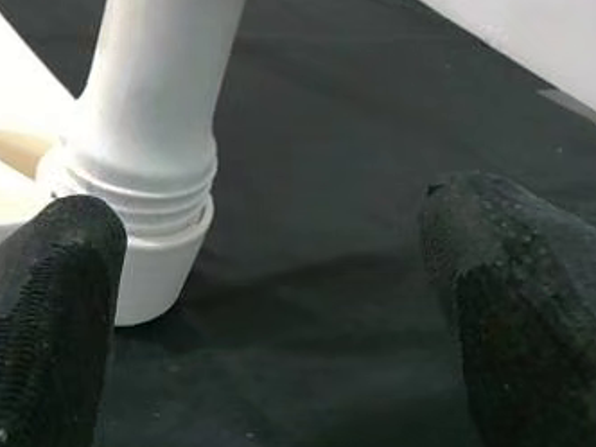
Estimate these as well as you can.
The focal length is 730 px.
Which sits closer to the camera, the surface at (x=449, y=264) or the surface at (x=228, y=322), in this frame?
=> The surface at (x=449, y=264).
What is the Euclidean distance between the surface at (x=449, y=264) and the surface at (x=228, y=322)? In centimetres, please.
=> 18.7cm.
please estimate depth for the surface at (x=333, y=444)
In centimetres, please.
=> 24.8cm.
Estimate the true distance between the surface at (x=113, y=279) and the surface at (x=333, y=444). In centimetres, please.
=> 17.3cm.
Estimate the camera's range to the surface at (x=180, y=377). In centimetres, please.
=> 24.0cm.
